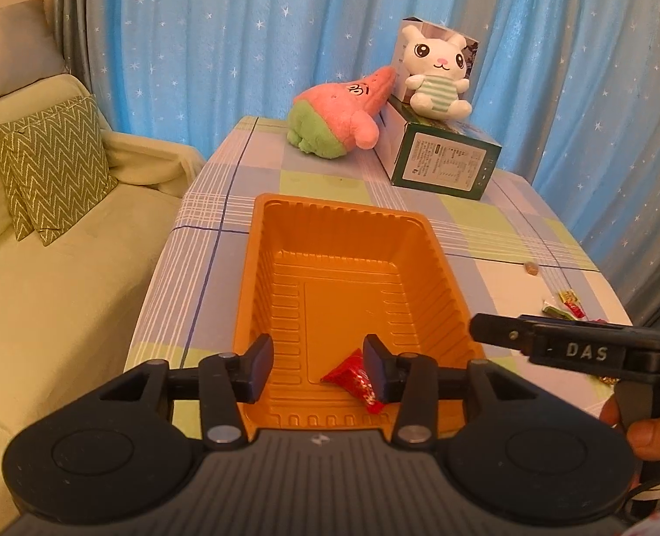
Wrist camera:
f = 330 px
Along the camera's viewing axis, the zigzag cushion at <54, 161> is 67cm out.
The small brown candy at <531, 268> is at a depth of 48cm.
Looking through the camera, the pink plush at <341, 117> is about 54cm away.
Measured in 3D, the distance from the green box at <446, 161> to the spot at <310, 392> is 47cm.
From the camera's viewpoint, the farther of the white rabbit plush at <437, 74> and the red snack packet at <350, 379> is the white rabbit plush.
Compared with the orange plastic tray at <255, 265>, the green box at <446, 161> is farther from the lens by 26cm.
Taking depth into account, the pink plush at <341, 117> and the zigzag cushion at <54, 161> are 86cm apart.
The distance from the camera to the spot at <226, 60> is 83cm.
